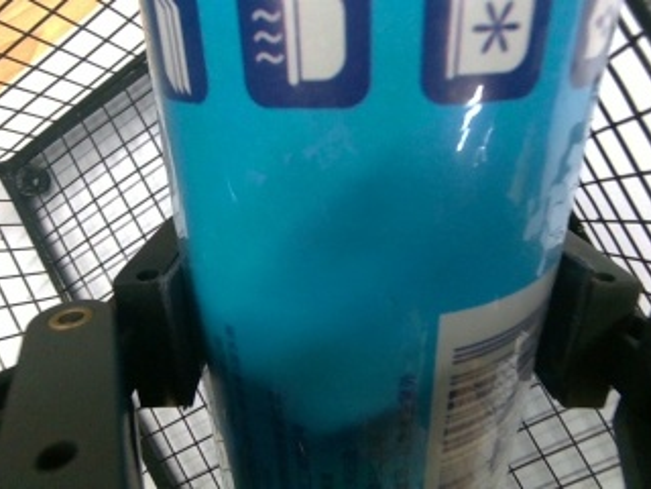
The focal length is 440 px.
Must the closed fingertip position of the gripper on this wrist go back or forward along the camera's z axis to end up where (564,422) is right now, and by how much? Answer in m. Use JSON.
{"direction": "forward", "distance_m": 0.054}

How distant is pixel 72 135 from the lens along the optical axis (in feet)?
0.65

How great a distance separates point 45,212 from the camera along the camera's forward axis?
8.01 inches

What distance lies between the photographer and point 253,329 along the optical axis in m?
0.07

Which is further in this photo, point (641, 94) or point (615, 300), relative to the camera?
point (641, 94)

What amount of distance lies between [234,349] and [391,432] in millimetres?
27

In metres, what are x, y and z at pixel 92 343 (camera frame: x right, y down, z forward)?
(-0.035, 0.015, 0.066)

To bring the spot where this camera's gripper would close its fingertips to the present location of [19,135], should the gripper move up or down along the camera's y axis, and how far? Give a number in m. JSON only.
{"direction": "up", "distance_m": 0.046}

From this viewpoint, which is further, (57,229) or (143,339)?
(57,229)

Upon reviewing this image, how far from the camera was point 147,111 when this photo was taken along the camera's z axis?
18.8cm

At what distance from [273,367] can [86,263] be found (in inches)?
6.53

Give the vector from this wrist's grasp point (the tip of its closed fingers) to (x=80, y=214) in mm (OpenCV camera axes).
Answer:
(-116, -9, 91)

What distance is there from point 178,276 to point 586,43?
7.1cm

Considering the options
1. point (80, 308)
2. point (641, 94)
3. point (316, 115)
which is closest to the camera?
point (316, 115)

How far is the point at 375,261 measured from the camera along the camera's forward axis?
0.06 metres

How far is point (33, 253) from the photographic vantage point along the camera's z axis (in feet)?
0.67

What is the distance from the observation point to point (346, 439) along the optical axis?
0.219 feet

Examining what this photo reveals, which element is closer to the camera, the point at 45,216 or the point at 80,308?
the point at 80,308

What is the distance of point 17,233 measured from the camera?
20.7cm

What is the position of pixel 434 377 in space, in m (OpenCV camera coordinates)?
(0.016, 0.019, 0.064)

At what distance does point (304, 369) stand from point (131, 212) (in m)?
0.15

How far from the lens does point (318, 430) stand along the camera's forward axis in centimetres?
6.7

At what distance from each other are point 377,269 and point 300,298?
1.1 cm

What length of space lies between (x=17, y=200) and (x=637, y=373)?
9.47 inches

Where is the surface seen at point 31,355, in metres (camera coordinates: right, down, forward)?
(-0.043, 0.016, 0.064)

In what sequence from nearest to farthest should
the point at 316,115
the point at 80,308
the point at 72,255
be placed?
the point at 316,115 < the point at 80,308 < the point at 72,255

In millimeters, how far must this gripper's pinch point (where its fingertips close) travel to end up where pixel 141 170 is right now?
122
